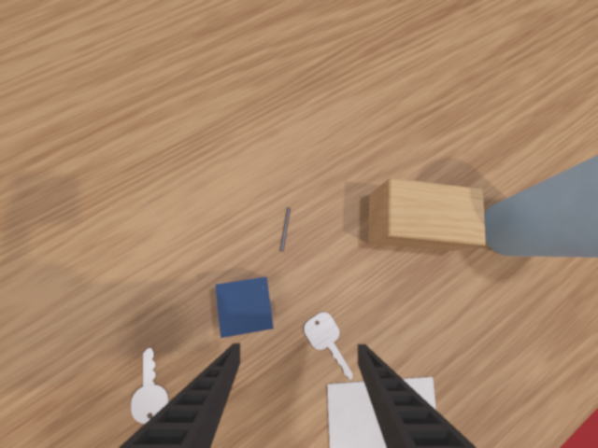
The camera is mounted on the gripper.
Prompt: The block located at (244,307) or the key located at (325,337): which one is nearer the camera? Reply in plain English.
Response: I'd say the block.

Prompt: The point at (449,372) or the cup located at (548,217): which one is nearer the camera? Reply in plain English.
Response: I'd say the cup located at (548,217).

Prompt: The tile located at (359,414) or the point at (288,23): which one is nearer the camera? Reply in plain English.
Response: I'd say the tile located at (359,414).

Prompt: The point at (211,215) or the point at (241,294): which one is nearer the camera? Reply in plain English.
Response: I'd say the point at (241,294).

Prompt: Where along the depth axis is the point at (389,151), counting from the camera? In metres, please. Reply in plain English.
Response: Roughly 0.280 meters.

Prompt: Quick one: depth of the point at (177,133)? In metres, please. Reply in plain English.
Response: It's 0.258 meters away.

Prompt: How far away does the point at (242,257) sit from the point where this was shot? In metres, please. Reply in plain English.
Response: 0.246 meters.

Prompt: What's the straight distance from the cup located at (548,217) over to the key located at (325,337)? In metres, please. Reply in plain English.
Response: That's roughly 0.180 meters.

